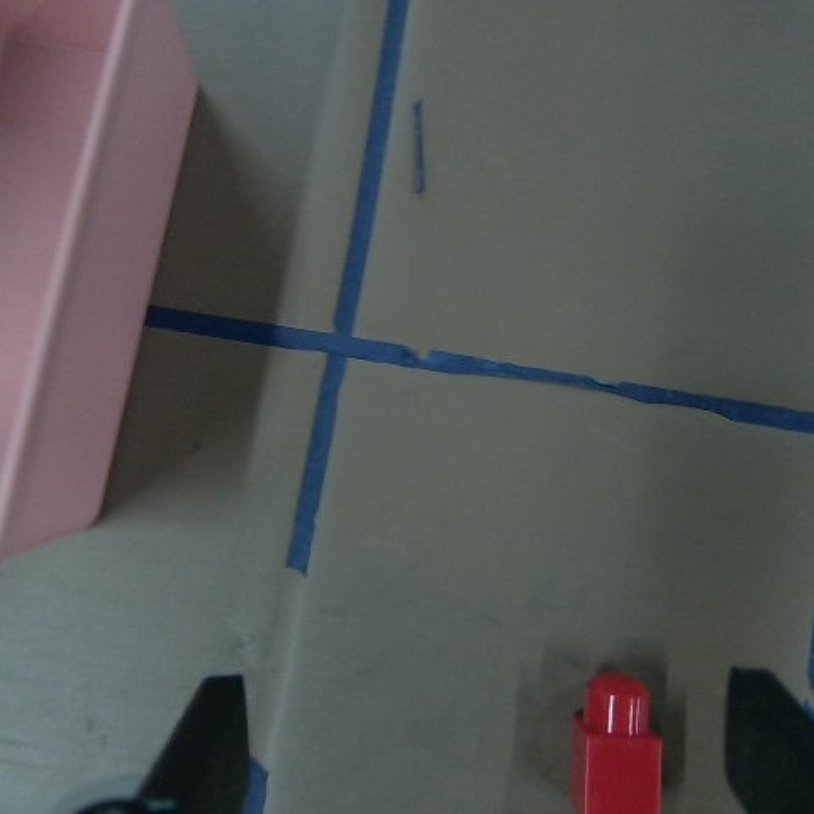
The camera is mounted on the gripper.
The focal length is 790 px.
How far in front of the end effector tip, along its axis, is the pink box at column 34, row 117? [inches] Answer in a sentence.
In the pointing direction, the distance still to close between the jaws and the pink box at column 34, row 117 is 9.1in.

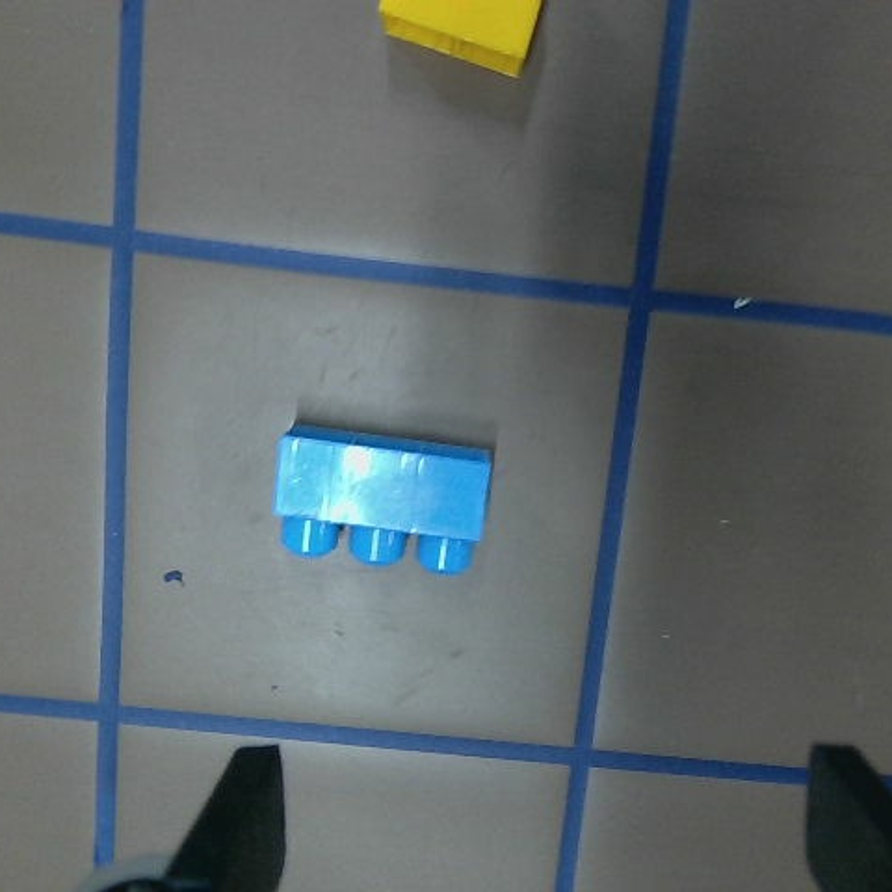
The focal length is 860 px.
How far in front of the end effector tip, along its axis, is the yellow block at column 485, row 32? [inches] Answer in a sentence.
In the pointing direction, the distance still to close between the jaws and the yellow block at column 485, row 32 is 8.6in.

